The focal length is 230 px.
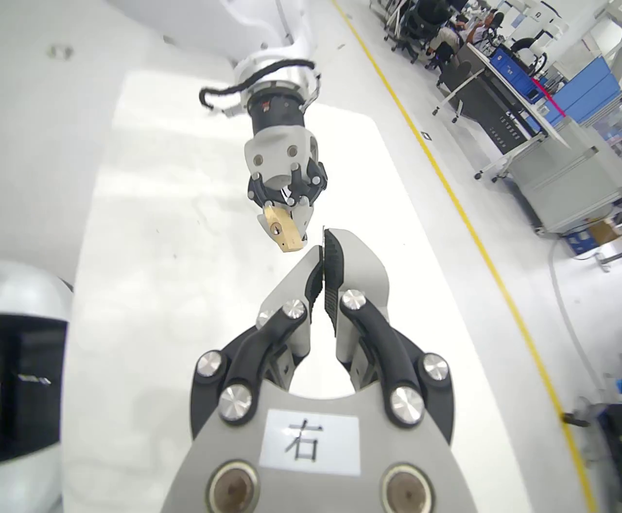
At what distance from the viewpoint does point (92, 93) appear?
1.159 metres

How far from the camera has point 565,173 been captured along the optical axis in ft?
7.122

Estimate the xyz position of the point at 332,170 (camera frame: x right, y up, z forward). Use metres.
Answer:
(0.041, 0.164, 0.494)

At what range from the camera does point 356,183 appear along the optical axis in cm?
49.9

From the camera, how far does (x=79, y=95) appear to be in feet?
3.692

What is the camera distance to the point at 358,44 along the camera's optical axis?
10.076 ft

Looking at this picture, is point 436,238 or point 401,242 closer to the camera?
point 401,242

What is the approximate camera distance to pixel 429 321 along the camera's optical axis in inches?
15.69

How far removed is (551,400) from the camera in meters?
1.379

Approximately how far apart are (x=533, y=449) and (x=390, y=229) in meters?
1.743

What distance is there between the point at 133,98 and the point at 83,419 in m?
0.517

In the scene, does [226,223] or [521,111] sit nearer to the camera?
[226,223]

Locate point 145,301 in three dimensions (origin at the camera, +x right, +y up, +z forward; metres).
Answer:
(-0.208, -0.067, 0.277)

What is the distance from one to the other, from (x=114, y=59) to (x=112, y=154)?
1.740 meters

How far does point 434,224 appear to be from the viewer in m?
1.770

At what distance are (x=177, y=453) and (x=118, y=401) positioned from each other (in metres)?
0.083

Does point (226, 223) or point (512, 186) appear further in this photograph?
point (512, 186)
